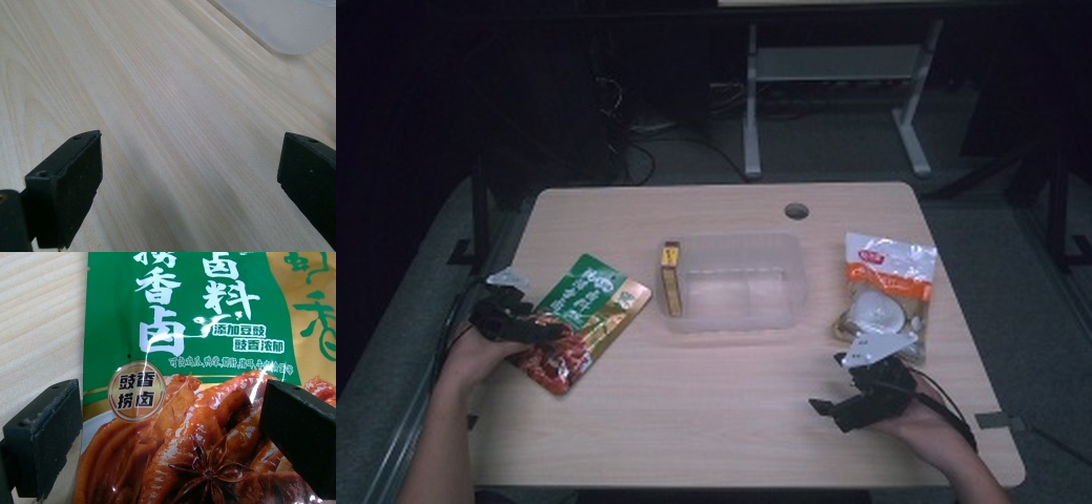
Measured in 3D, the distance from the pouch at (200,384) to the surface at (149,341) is 0.03 metres.
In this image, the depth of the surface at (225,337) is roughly 0.11 metres.
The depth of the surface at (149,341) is 0.10 metres.
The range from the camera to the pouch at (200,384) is 0.10 metres.
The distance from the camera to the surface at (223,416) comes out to 0.10 metres.
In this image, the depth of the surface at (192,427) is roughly 0.09 metres.
